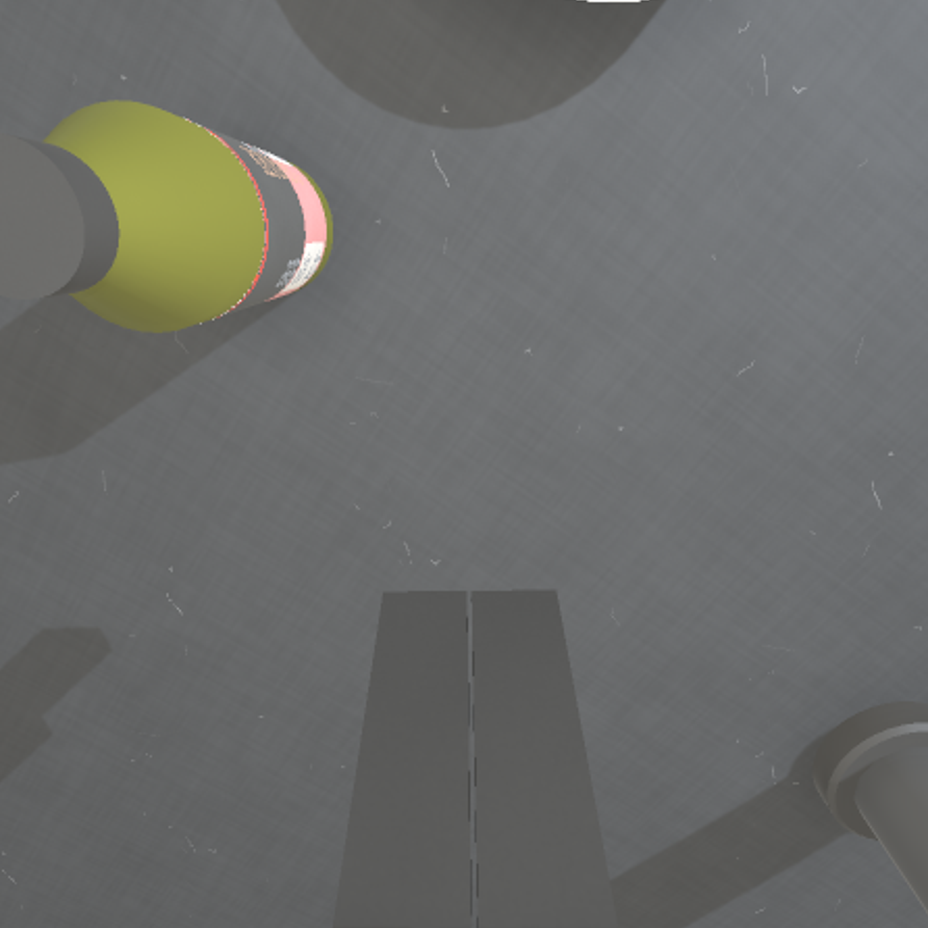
**How far apart are the jaw tips and the surface at column 643, row 802 in centimeters? No need to be exact. Tell me briefly.**
That's about 36 centimeters.

**What side-to-side motion aligns the claw with the bottle at column 142, row 217 in centimeters? No need to be exact. Tell me briefly.**
7 centimeters left.

**If I'm looking through this camera, how far away is the bottle at column 142, row 217 in centimeters? No need to be exact. Tell me briefly.**
Close to 14 centimeters.

**Find the left/right offset of the surface at column 772, row 163 relative to the tips of the gripper. I need it in centimeters. No need to be exact. Tell me briefly.**
That's 13 centimeters right.

